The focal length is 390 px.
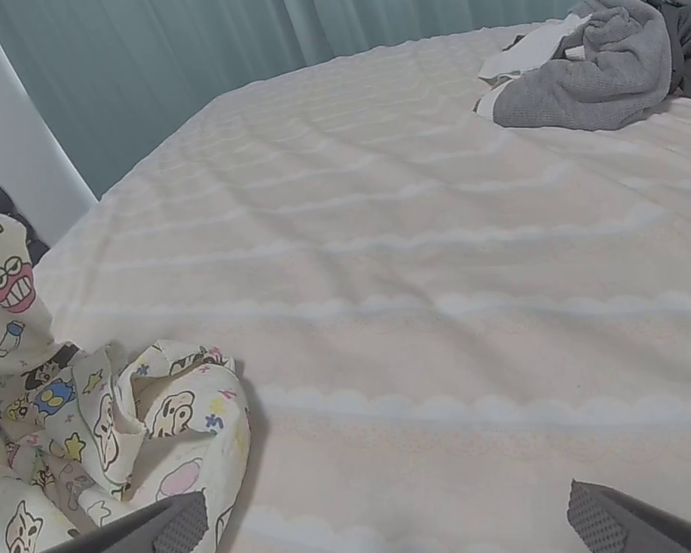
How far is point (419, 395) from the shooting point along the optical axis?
21.3 cm

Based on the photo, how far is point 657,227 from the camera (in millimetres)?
227

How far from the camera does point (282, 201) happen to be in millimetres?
456

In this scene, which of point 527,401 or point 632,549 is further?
point 527,401

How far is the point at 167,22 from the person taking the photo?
1.431 metres

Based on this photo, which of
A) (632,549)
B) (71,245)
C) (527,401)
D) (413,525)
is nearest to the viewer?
(632,549)

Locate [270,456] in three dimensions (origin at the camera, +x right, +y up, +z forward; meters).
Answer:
(-0.045, -0.105, 0.215)

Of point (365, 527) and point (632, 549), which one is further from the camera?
point (365, 527)

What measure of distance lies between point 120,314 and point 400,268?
0.310m

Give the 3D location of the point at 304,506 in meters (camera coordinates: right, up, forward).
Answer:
(-0.023, -0.120, 0.185)

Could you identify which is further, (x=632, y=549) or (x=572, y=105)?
(x=572, y=105)

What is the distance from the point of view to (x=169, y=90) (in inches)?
65.67

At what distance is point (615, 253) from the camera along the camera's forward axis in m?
0.233

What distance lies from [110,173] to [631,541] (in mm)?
2627

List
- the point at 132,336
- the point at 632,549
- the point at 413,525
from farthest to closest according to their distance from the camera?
1. the point at 132,336
2. the point at 413,525
3. the point at 632,549

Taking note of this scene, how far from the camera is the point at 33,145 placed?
1.796 meters

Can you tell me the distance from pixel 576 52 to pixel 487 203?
312 mm

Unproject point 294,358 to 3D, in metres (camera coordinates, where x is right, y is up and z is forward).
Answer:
(-0.036, -0.057, 0.267)

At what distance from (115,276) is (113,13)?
1.689m

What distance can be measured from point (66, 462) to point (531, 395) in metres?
0.304

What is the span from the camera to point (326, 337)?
0.270m

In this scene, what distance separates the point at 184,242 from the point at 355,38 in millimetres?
1233

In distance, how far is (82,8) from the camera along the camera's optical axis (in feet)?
4.635
